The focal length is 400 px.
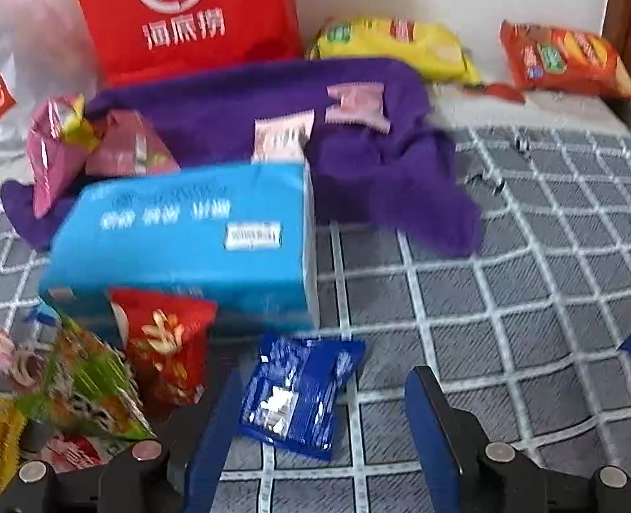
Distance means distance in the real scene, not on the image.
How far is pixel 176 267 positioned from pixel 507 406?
0.178 m

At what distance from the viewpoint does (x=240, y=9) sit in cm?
34.3

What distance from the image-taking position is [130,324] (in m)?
0.177

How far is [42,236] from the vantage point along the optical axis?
0.876 ft

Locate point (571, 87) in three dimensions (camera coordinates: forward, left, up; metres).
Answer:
(0.387, -0.313, 0.212)

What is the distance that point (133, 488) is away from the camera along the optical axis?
0.060 metres

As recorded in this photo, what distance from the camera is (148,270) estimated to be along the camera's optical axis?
183mm

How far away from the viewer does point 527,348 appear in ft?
0.634

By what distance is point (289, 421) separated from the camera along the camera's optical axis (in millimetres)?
174

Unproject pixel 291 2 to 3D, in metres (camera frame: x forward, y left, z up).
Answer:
(0.363, 0.027, 0.270)

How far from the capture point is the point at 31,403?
156 millimetres

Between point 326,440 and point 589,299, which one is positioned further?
point 589,299

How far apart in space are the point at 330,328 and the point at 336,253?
0.178 ft

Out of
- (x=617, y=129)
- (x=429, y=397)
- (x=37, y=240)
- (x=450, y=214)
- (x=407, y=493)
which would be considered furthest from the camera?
(x=617, y=129)

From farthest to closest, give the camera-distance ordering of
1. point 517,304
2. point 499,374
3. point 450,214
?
point 450,214 → point 517,304 → point 499,374

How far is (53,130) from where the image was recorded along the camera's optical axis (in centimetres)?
25.2

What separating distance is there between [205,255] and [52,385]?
0.101 m

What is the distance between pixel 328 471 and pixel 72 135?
0.949 ft

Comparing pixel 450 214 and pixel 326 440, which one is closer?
pixel 326 440

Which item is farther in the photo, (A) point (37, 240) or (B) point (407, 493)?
(A) point (37, 240)

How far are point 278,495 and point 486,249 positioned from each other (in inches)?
7.46

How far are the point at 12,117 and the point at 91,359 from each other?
417 mm

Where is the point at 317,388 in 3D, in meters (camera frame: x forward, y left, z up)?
(0.181, -0.001, -0.062)
